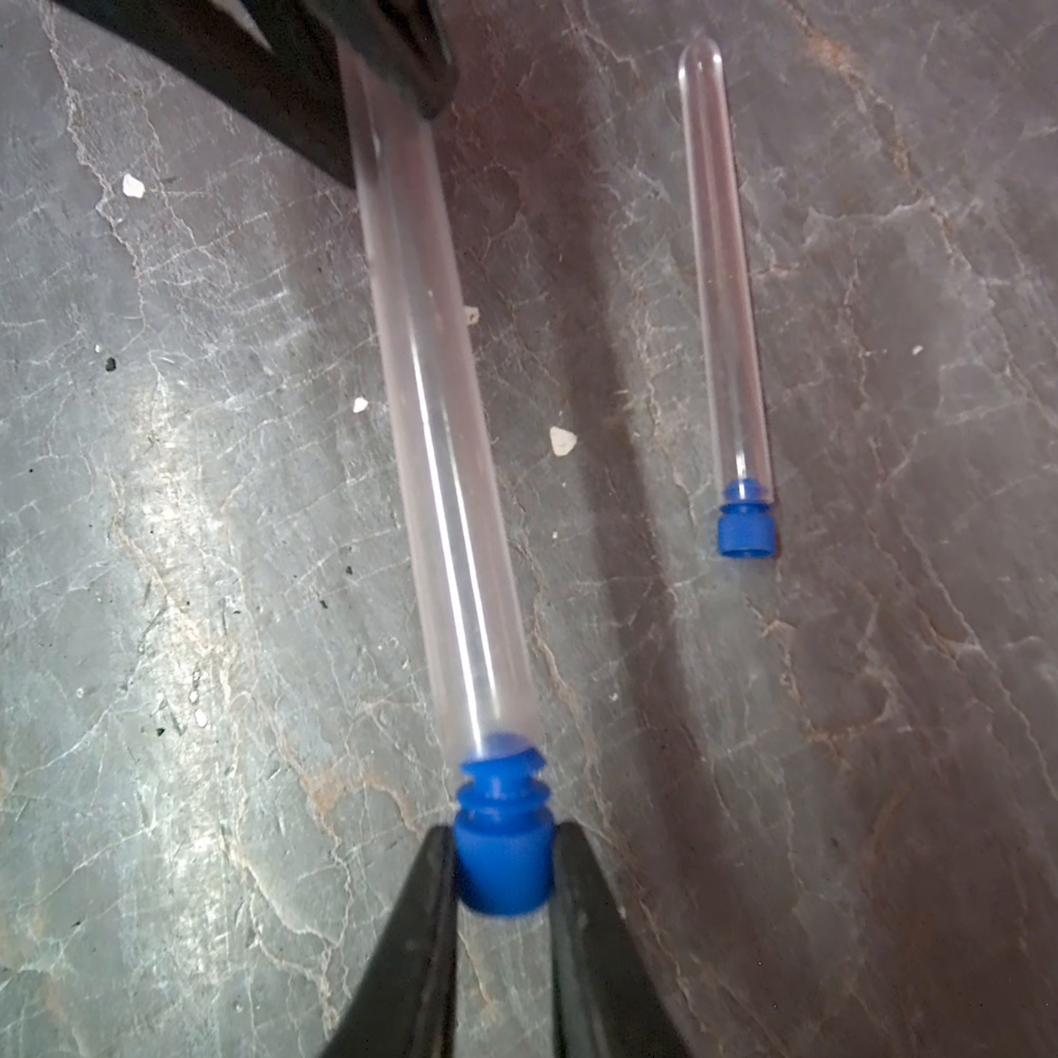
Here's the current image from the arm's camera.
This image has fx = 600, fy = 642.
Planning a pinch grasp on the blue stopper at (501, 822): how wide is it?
1.4 cm wide.

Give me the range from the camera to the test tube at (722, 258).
I'd say 18.9 cm.

